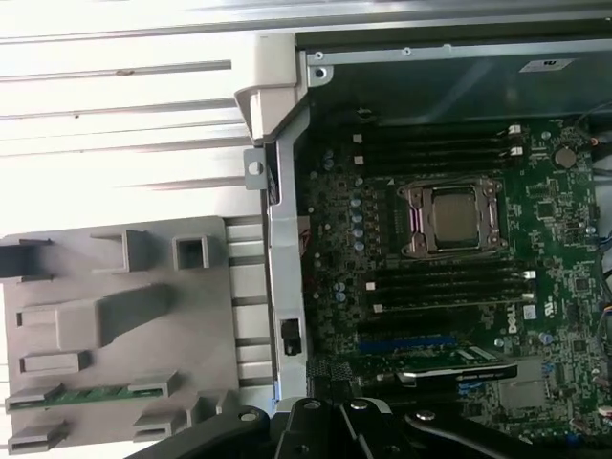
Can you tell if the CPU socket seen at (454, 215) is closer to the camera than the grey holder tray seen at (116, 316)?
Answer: no
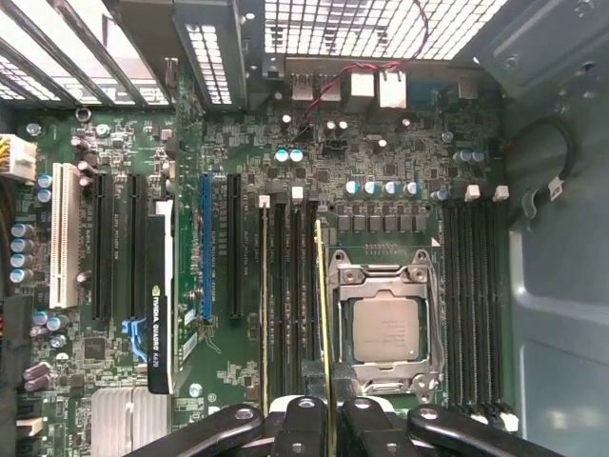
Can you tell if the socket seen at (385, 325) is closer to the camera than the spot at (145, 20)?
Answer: no
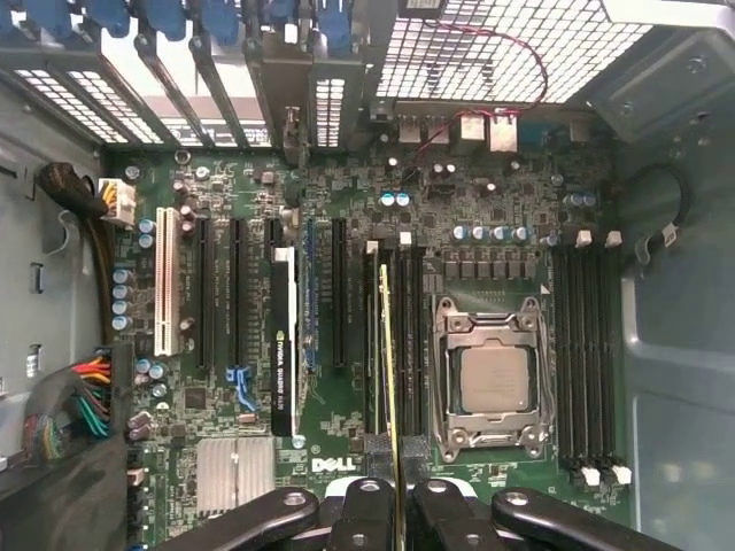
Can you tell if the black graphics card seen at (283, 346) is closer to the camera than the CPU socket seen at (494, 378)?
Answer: yes
